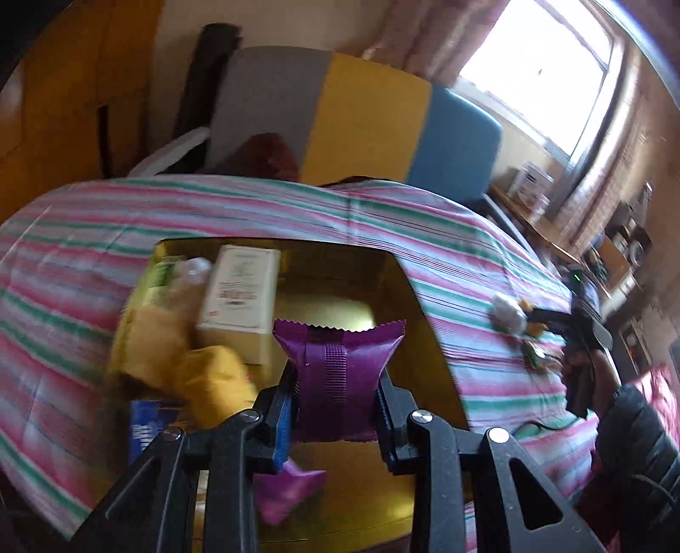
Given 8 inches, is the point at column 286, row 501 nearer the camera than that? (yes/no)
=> Yes
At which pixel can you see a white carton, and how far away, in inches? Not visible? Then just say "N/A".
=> column 240, row 289, 8.0 inches
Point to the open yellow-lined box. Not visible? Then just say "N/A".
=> column 424, row 335
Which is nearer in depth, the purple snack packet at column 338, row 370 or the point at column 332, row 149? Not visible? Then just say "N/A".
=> The purple snack packet at column 338, row 370
